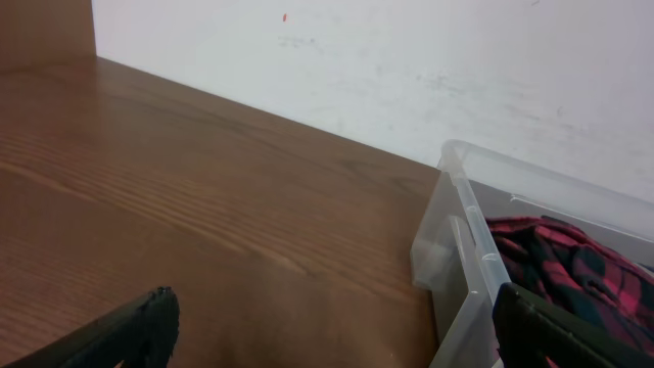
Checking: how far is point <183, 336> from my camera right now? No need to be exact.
24 cm.
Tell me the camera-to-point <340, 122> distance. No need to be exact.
61 cm.
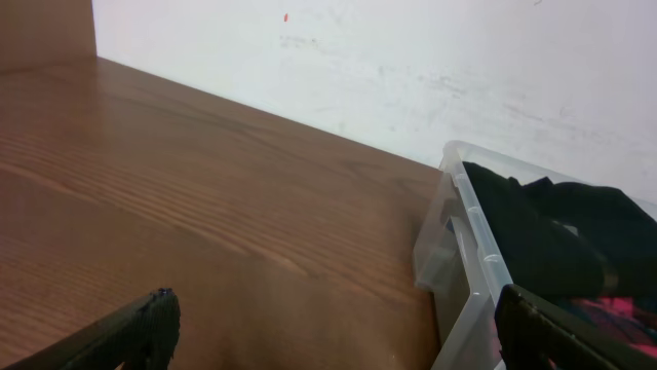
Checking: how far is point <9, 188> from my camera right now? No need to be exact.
31 cm.
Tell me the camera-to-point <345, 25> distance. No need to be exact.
53 cm.
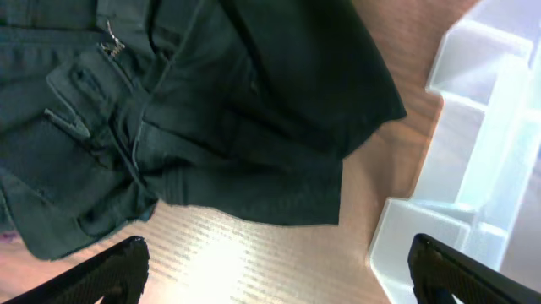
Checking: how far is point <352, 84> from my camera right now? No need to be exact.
21 cm.
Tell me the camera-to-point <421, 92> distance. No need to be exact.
25 cm.
